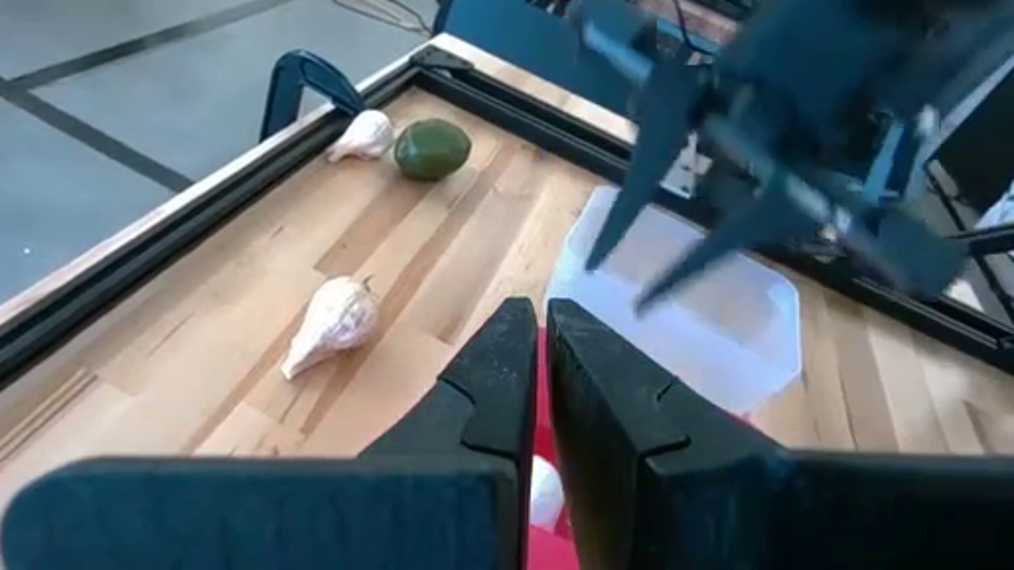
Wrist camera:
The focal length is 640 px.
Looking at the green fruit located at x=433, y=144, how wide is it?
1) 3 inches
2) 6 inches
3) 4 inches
1

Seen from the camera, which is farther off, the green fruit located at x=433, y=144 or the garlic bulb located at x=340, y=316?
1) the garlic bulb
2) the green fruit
2

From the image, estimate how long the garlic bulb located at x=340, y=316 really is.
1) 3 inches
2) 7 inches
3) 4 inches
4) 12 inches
1

